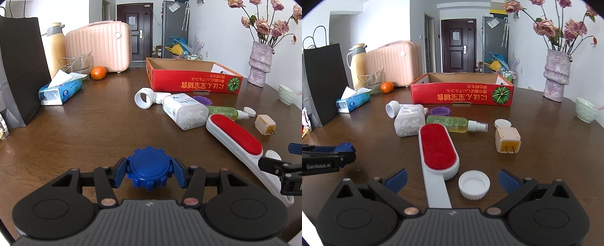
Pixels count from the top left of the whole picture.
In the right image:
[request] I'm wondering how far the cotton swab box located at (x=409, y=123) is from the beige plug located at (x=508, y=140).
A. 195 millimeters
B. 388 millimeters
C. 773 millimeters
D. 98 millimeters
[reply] A
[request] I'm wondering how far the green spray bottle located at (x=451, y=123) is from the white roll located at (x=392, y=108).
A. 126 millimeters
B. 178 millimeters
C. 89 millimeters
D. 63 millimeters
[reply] B
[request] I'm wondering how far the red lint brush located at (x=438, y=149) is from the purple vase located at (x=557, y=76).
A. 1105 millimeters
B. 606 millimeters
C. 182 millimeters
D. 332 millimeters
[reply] B
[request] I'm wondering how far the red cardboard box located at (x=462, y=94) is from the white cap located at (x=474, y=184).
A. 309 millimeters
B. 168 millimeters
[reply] A
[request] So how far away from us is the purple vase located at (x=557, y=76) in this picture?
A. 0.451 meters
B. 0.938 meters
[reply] A
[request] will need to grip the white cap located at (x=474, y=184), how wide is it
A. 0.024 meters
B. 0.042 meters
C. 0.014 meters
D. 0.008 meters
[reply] B
